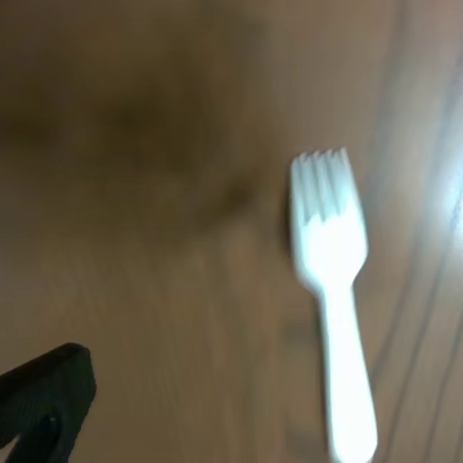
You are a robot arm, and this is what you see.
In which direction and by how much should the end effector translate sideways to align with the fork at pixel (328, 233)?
right: 18 mm

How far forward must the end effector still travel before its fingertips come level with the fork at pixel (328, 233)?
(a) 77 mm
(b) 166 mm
(a) 77 mm

